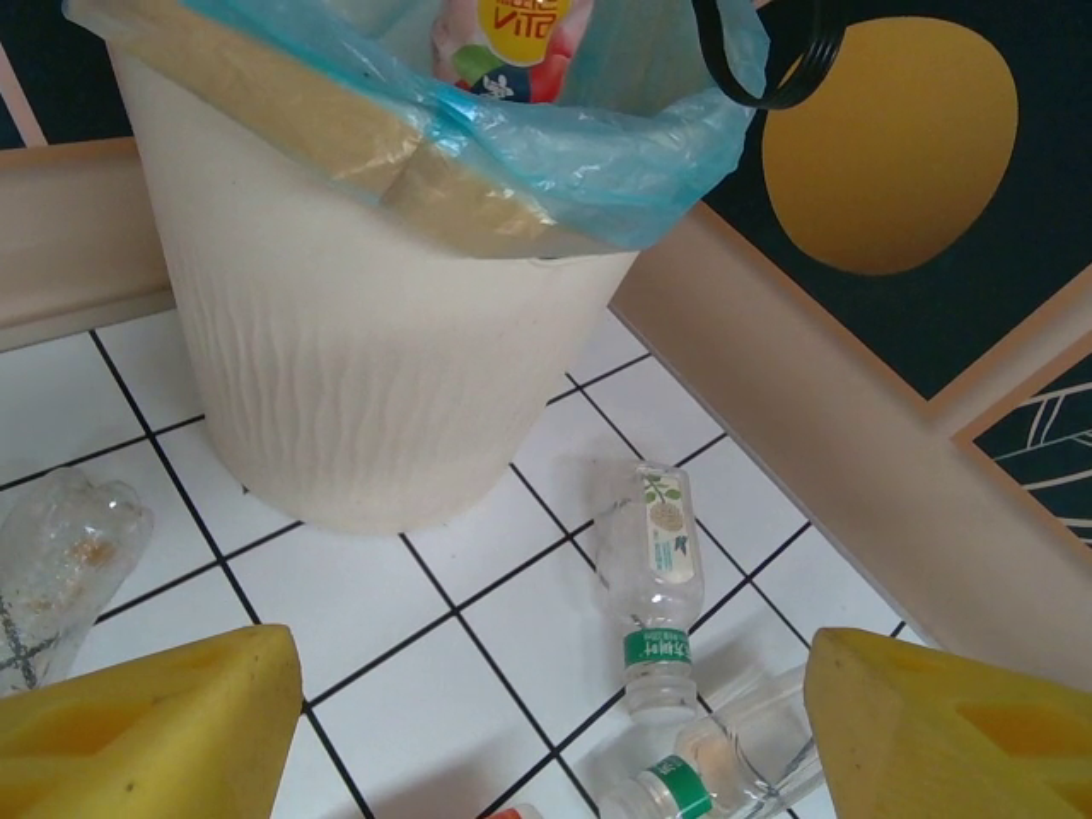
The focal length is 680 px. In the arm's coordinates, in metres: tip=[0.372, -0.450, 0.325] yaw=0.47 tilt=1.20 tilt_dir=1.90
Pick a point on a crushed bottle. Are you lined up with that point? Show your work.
Crushed bottle: at (50, 562)
Where the gripper would land if lowered vertically: below the picture
Offset right in the picture ≈ -0.180 m
Offset up in the picture ≈ 0.142 m
Picture right, in the arm's axes = (cos(yaw), sin(yaw)) = (cos(0.47), sin(0.47)) = (0.892, 0.453)
Picture up, in the arm's axes = (-sin(yaw), cos(yaw)) = (-0.453, 0.892)
Move = offset right × picture right + offset up × picture up = -0.180 × (0.892, 0.453) + 0.142 × (-0.453, 0.892) = (-0.225, 0.045) m
New position = tip + move = (0.372, -0.450) + (-0.225, 0.045) = (0.147, -0.405) m
Length of the move = √((-0.225)² + 0.045²) = 0.229 m
Lined up (within 0.02 m)? 0.229 ≥ 0.02, so no
